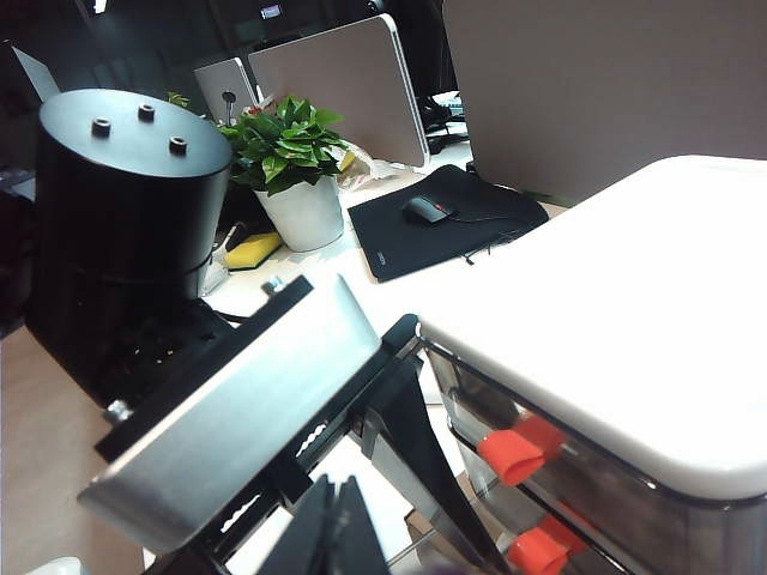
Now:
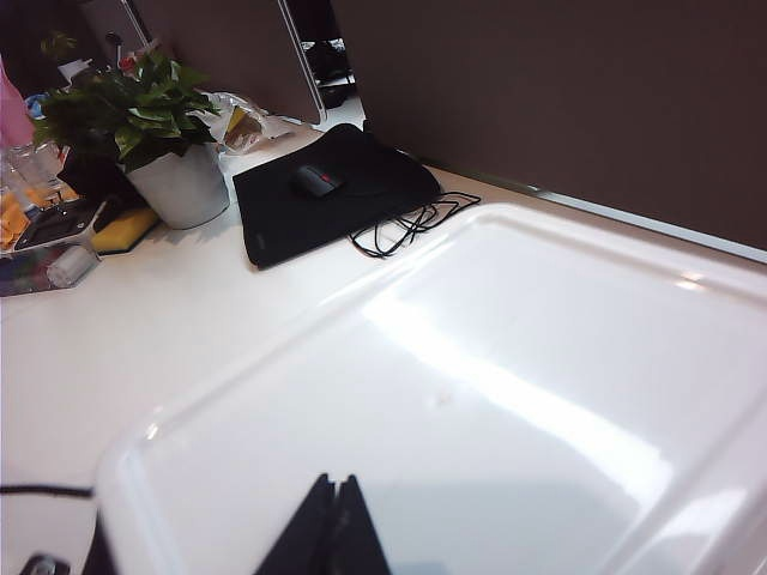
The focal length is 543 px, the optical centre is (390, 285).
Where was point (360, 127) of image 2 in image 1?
[462, 168]
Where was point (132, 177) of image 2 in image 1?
[268, 203]
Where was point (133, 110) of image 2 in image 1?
[280, 142]
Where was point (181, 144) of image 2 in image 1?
[316, 173]
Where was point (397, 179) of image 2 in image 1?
[505, 209]
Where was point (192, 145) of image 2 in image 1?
[323, 175]
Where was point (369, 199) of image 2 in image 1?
[480, 225]
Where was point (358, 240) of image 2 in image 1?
[472, 259]
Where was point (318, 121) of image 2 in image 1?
[421, 164]
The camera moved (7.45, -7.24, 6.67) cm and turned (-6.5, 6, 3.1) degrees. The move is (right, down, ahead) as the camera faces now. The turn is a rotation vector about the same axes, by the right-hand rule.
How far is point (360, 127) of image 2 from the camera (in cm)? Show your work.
Match in image 1: (462, 168)
Lens distortion: small
Corrected for the turn = (462, 168) rotated by (6.5, -6, -3.1) degrees = (398, 101)
Disparity in x = 398 − 360 = 38 px
Pixels from centre = 398 − 390 = 8 px
Depth = (focal length × move right − pixels from centre × move ahead) ÷ disparity = (543 × 7.45 − 8 × 6.67) ÷ 38 = (4045.35 − 53.36) ÷ 38 = 3991.99 ÷ 38 = 105.1 cm
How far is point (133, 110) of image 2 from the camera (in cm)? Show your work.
Match in image 1: (280, 142)
Lens distortion: small
Corrected for the turn = (280, 142) rotated by (6.5, -6, -3.1) degrees = (204, 77)
Disparity in x = 204 − 133 = 71 px
Pixels from centre = 204 − 390 = -186 px
Depth = (focal length × move right − pixels from centre × move ahead) ÷ disparity = (543 × 7.45 − (-186) × 6.67) ÷ 71 = (4045.35 − (-1240.62)) ÷ 71 = 5285.97 ÷ 71 = 74.5 cm
